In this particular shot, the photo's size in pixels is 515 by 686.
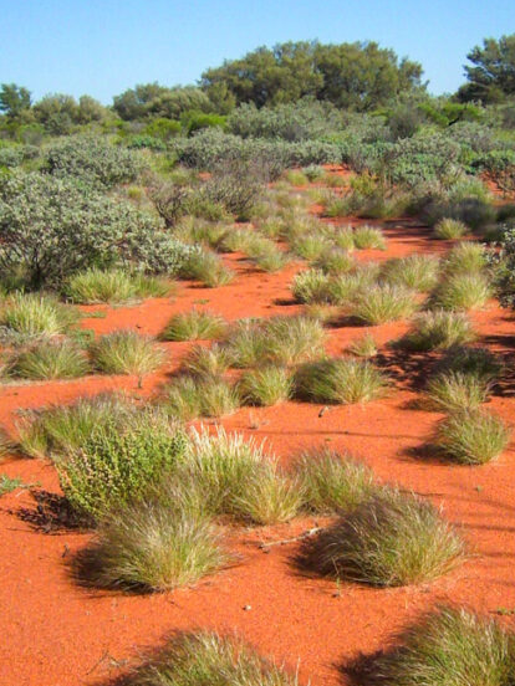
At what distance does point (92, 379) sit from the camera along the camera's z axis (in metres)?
10.00

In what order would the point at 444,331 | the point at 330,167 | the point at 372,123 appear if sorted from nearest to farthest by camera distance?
1. the point at 444,331
2. the point at 330,167
3. the point at 372,123

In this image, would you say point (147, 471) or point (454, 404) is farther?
point (454, 404)

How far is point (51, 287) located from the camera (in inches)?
552

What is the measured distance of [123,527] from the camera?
5412mm

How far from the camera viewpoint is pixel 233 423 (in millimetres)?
8214

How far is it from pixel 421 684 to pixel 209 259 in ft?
40.0

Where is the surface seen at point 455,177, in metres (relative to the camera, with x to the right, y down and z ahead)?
(5.80, -4.83, 25.16)

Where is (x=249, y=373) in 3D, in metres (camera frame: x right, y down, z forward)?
(-0.08, 0.33, 9.27)

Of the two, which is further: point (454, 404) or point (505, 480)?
point (454, 404)

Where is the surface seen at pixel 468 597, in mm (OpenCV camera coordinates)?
(1161, 1401, 4592)

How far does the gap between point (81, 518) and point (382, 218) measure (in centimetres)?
1766

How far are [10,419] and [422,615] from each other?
215 inches

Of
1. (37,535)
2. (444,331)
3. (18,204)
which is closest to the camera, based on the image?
(37,535)

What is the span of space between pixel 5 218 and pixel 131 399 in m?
5.84

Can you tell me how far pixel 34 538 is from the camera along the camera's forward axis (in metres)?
6.03

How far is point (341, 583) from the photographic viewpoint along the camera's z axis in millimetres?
4987

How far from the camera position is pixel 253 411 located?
853cm

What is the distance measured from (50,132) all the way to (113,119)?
24.2 ft

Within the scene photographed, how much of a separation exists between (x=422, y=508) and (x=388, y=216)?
18.2 m

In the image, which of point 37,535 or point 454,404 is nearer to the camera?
point 37,535

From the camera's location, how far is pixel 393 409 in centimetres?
835

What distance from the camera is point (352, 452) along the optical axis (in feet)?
23.1
